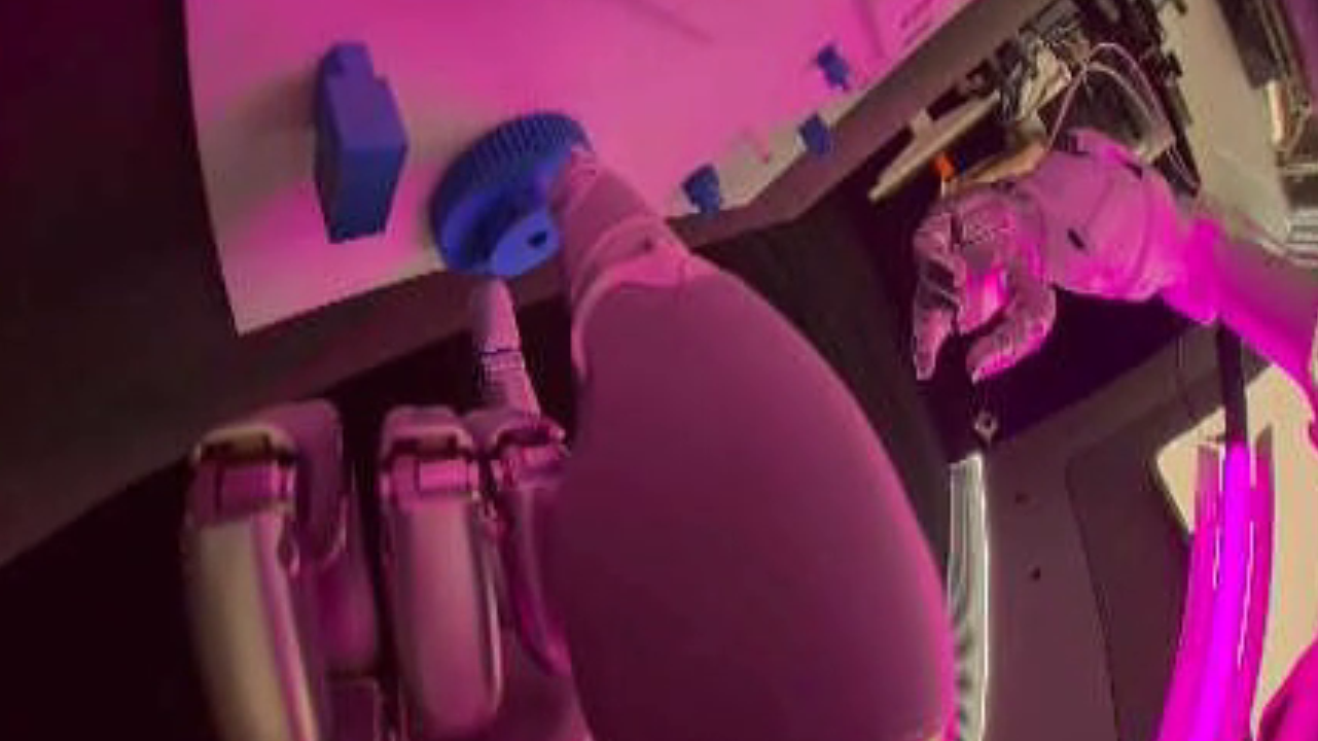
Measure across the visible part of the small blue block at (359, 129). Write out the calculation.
True span ~ 3.1 cm
Edges: (359, 44), (359, 239)
Span in pixels = 239 - 44 = 195 px
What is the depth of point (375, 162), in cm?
6.0
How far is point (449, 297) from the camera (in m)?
0.206
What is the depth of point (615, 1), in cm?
9.1
